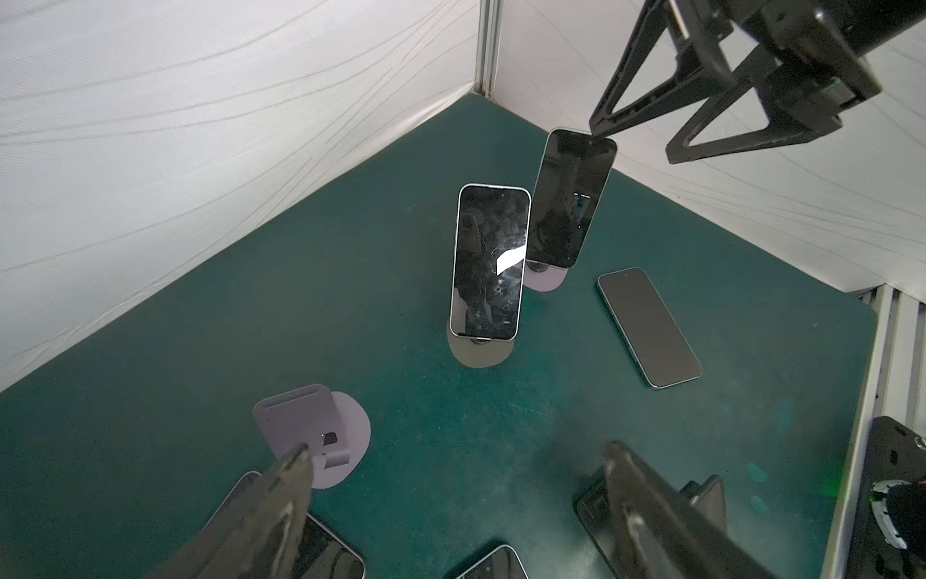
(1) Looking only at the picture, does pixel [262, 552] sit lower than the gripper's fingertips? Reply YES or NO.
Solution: YES.
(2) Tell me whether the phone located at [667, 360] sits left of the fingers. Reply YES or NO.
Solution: NO
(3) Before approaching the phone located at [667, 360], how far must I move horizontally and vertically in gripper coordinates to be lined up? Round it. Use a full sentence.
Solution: The alignment correction needed for the phone located at [667, 360] in the end effector's frame is 25 cm to the right and 17 cm down.
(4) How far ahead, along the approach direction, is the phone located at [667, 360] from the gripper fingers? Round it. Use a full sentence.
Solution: The gripper's remaining advance to be level with the phone located at [667, 360] is 24 cm.
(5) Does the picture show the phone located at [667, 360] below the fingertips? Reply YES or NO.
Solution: NO.
